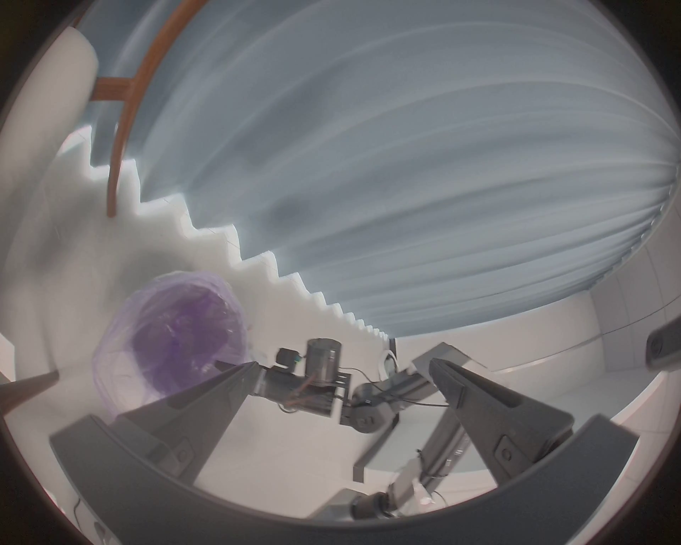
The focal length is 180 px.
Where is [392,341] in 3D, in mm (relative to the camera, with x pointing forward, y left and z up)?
(2131, -634, -827)

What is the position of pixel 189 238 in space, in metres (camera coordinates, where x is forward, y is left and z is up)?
(0.505, 0.510, 0.119)

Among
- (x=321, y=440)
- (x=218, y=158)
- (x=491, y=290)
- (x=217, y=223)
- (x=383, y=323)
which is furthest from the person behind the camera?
(x=383, y=323)

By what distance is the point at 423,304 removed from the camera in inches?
44.56

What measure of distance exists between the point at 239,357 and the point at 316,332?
0.688m

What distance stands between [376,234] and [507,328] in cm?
209.1

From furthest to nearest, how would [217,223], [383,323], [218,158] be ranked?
[383,323] > [217,223] > [218,158]

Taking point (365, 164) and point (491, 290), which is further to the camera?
point (491, 290)

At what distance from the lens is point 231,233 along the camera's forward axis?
663 mm

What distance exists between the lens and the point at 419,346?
1979 millimetres

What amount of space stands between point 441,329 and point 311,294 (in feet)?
5.134

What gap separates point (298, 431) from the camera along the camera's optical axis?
66.3 cm

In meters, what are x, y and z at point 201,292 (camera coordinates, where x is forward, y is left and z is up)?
(0.333, 0.294, -0.040)

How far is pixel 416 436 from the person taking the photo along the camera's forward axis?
1.298m

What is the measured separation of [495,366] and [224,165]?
8.429 feet

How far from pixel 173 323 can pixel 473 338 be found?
2397mm

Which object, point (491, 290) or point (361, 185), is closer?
point (361, 185)

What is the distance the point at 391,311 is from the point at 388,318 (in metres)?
0.158

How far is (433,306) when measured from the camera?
116.3cm

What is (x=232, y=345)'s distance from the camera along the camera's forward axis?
1.165ft

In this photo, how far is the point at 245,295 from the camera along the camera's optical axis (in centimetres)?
66.8

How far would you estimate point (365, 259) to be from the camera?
2.473 ft

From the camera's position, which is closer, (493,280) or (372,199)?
(372,199)
